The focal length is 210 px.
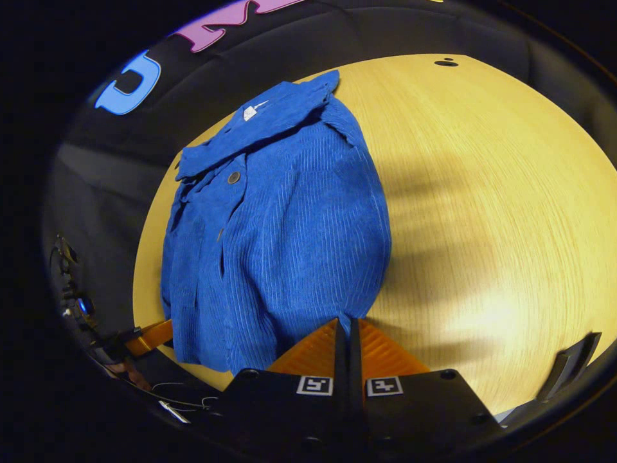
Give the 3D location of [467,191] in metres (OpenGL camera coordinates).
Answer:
(0.134, 0.041, -0.135)

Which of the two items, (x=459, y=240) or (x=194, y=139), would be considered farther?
(x=194, y=139)

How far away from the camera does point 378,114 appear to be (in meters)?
0.225

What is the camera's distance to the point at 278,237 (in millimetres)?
190

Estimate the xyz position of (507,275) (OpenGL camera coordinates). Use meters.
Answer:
(0.144, -0.037, -0.095)

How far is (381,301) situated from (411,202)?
0.317ft

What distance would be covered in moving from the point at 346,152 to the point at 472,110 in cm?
18.9

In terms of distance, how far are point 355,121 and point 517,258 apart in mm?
245

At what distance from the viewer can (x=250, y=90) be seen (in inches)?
18.52

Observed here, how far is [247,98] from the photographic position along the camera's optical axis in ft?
1.640

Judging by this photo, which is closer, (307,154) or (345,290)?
(345,290)

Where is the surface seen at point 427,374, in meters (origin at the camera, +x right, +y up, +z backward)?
(0.045, -0.068, -0.054)

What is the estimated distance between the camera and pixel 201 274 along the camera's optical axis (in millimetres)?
244

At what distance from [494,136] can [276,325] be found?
315mm

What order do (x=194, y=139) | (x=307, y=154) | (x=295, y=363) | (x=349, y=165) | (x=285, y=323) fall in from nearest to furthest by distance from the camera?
(x=295, y=363) < (x=285, y=323) < (x=349, y=165) < (x=307, y=154) < (x=194, y=139)

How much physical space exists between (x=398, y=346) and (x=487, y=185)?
167 mm

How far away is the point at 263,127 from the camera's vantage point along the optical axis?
0.306m

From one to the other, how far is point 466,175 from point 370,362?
0.606 ft

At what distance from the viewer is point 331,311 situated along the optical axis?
14.4 centimetres

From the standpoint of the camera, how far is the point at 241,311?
0.156 m

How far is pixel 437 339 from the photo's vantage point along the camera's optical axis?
0.349ft

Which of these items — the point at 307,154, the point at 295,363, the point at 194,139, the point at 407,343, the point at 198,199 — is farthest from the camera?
the point at 194,139

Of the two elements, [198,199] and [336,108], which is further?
[198,199]
